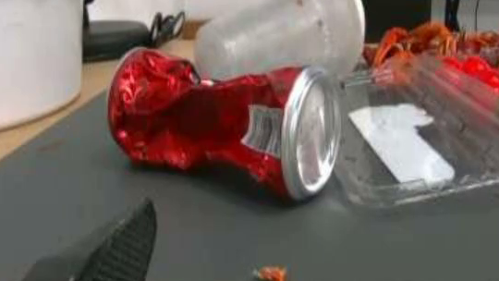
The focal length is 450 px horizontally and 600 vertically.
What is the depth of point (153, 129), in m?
0.27
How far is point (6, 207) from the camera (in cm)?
24.1
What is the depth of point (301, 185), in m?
0.23
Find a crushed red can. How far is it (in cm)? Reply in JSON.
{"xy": [270, 123], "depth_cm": 23.3}
